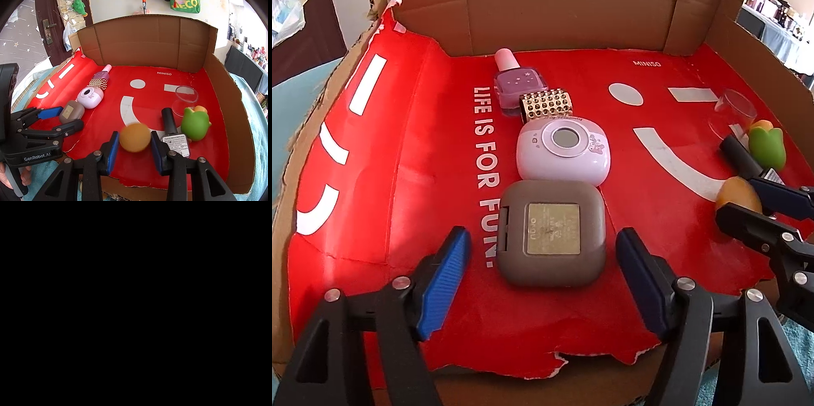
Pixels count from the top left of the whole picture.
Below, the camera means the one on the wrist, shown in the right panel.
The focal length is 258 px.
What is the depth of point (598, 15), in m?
0.22
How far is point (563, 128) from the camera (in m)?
0.14
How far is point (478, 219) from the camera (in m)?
0.13
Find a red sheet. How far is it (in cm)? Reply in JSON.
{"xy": [411, 158], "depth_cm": 13.5}
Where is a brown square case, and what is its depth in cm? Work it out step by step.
Pixel: (553, 239)
Opposite edges: (498, 232), (605, 235)
Apparent size = √((605 - 498)² + (235 - 232)²) = 107 px
Actual size ≈ 4.7 cm
Depth = focal length × actual size / apparent size = 258 × 4.7 / 107 = 11.3 cm
